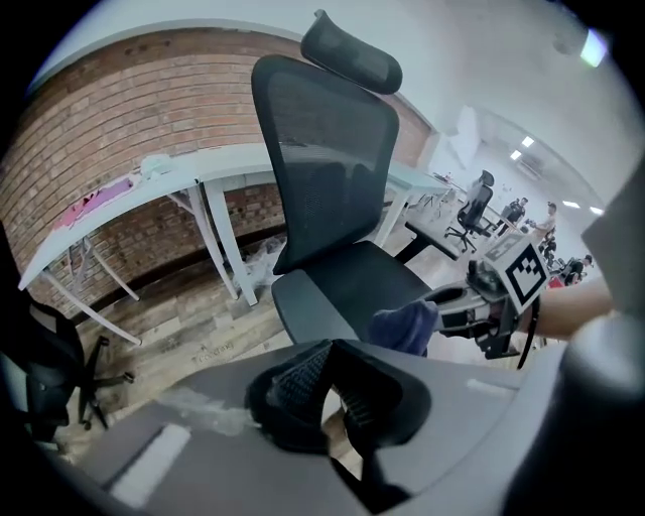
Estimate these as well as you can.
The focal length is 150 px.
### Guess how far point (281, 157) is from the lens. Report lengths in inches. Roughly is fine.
10 in

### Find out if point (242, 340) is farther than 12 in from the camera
yes

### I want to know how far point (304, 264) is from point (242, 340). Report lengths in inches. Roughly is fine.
23 in

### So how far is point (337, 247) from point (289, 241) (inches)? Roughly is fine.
9 in

